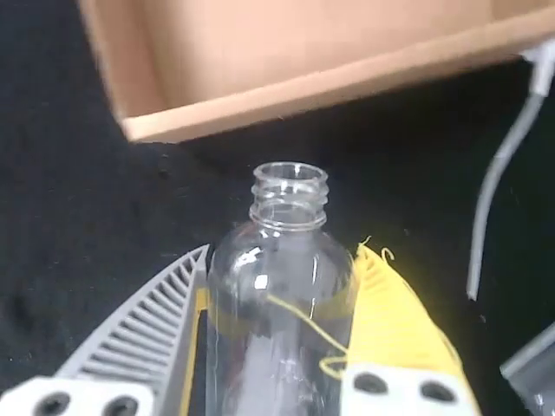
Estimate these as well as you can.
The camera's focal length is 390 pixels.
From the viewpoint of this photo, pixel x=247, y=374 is one hundred eight millimetres away.
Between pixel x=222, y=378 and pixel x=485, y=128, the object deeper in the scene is pixel x=485, y=128.
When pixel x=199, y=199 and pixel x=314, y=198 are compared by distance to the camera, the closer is pixel x=314, y=198.
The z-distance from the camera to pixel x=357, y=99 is one hundred eighty-three millimetres.
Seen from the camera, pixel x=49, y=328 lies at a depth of two hundred four millimetres.
